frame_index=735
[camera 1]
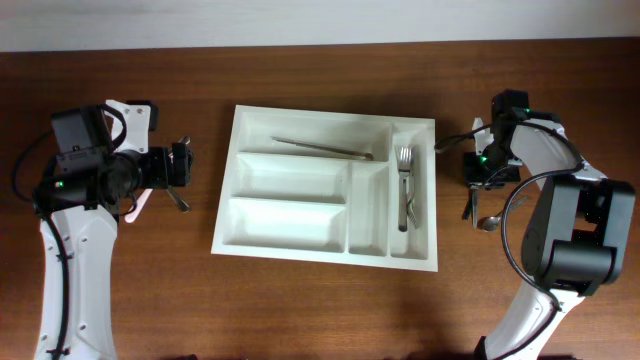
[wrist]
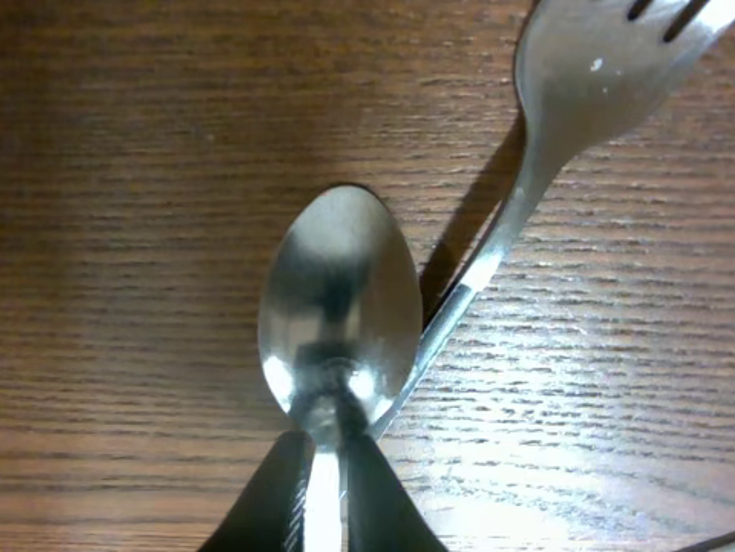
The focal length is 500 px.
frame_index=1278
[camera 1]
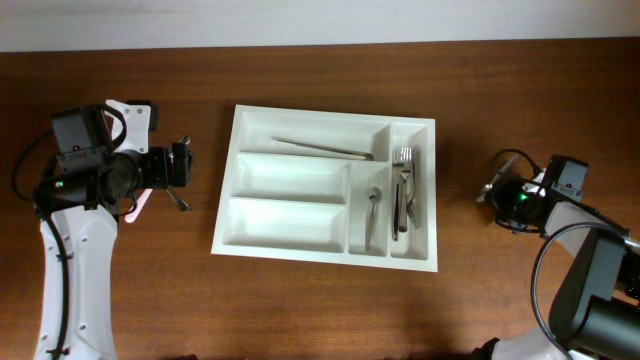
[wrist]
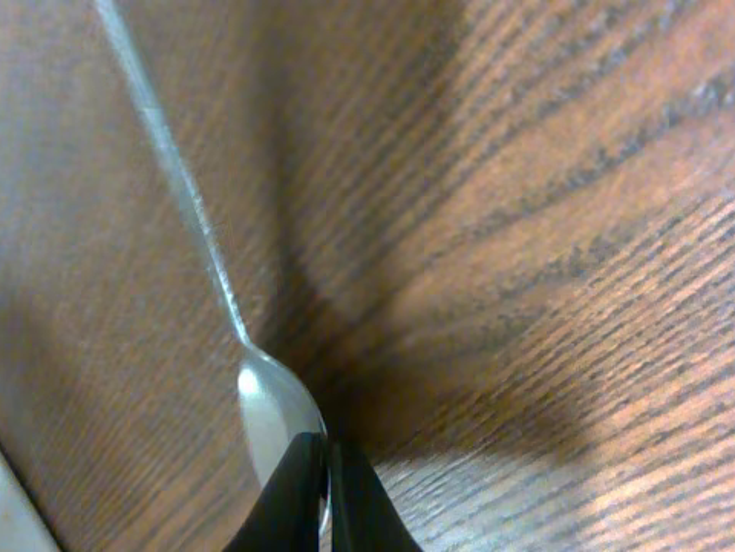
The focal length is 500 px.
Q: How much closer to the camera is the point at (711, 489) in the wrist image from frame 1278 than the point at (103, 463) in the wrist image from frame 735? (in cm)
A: 3.2
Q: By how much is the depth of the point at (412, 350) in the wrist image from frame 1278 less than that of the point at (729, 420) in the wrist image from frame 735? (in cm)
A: 2.2
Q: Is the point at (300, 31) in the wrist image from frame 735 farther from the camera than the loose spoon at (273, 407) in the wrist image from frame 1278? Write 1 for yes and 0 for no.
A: 0
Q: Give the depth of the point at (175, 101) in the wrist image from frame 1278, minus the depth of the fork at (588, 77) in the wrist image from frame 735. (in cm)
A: 2.0
